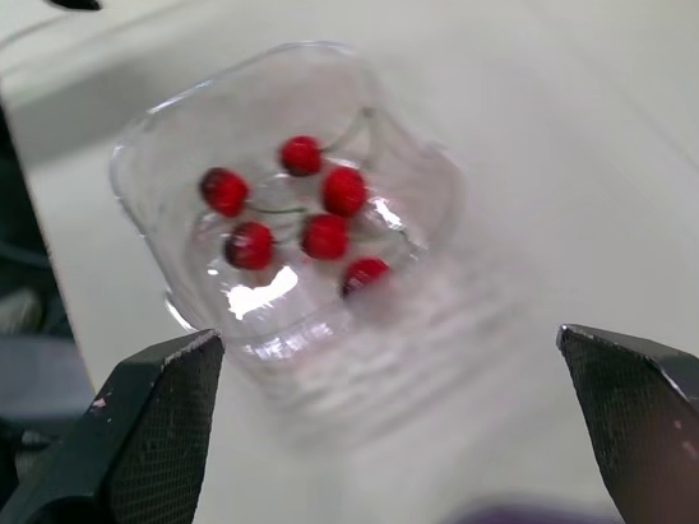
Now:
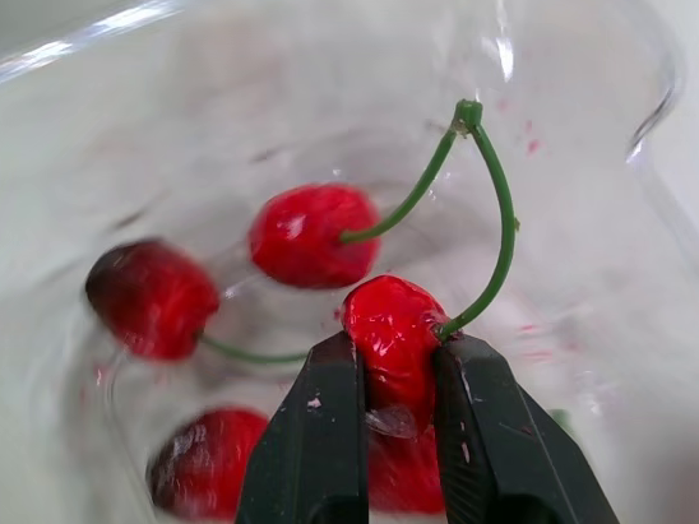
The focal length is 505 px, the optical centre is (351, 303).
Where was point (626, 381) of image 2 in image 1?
[433, 213]
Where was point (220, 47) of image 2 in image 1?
[258, 109]
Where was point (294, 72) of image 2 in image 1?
[289, 115]
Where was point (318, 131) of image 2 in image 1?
[299, 135]
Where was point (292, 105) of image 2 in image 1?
[289, 127]
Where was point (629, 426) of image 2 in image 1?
[435, 230]
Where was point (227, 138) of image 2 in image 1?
[262, 142]
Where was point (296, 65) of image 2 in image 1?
[290, 113]
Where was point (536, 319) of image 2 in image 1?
[394, 195]
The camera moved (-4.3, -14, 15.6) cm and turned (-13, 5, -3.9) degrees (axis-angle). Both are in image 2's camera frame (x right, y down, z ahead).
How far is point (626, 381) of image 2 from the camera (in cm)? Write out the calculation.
Match in image 1: (433, 213)
Lens distortion: small
With the camera's turn undone = (433, 213) rotated by (13, -5, 3.9) degrees = (402, 94)
Shift in y = 94 - 381 = -287 px
Pixels from centre = 94 - 303 = -209 px
Depth = (focal length · move down - pixels from centre · move ahead) / shift = (505 · (-14) - (-209) · 15.6) / (-287) = (-7070 - (-3260.4)) / (-287) = -3809.6 / (-287) = 13.3 cm
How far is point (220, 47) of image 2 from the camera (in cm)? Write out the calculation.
Match in image 1: (258, 109)
Lens distortion: small
With the camera's turn undone = (258, 109) rotated by (13, -5, 3.9) degrees = (216, -53)
Shift in y = -53 - 47 = -100 px
Pixels from centre = -53 - 303 = -356 px
Depth = (focal length · move down - pixels from centre · move ahead) / shift = (505 · (-14) - (-356) · 15.6) / (-100) = (-7070 - (-5553.6)) / (-100) = -1516.4 / (-100) = 15.2 cm
